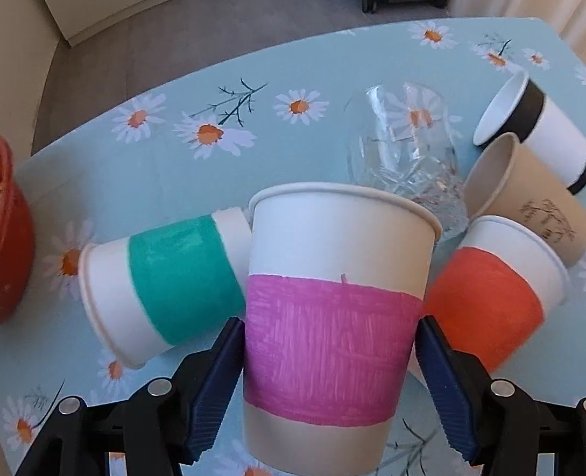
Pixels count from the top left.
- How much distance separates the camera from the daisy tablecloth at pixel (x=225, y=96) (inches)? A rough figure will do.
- Around 10 inches
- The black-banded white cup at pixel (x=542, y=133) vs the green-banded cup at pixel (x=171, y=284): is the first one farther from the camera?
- Yep
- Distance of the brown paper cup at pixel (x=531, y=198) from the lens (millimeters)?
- Around 155 millimeters
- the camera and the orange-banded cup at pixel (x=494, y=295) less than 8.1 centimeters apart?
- Nope
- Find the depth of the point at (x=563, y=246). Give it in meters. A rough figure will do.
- Around 0.16 meters
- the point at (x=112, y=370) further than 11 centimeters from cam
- Yep
